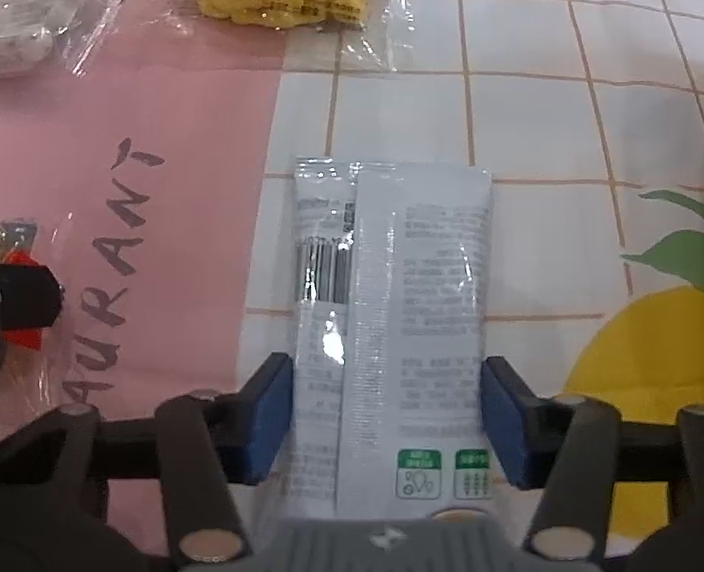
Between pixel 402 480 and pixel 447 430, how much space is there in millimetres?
16

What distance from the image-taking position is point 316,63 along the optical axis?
21.9 centimetres

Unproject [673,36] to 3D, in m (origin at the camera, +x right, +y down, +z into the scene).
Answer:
(0.141, -0.108, 0.221)

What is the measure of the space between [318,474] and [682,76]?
208mm

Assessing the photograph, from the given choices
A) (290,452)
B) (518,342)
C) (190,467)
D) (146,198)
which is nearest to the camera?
(190,467)

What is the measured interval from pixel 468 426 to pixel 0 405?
145mm

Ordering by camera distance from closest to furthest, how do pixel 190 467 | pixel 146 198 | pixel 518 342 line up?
pixel 190 467 < pixel 518 342 < pixel 146 198

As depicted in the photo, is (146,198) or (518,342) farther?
(146,198)

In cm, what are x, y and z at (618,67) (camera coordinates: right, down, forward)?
(10.7, -8.7, 21.3)

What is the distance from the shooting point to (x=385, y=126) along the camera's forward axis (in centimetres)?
20.5

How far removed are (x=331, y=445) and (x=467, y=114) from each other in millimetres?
127

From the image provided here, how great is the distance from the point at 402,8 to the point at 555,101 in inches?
2.98

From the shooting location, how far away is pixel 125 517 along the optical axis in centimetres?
15.3

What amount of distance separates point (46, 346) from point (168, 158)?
0.078 m

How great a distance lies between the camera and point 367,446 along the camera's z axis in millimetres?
143

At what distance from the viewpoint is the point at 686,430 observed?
80 mm

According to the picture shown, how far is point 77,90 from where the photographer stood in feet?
0.724

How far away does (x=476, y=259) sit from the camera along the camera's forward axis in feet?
0.510

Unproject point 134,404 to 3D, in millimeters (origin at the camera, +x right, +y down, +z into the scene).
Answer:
(-65, 36, 170)

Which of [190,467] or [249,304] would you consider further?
[249,304]

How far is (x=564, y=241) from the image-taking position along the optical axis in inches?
7.26

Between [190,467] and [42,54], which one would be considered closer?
[190,467]

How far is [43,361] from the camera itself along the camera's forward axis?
17.5 centimetres
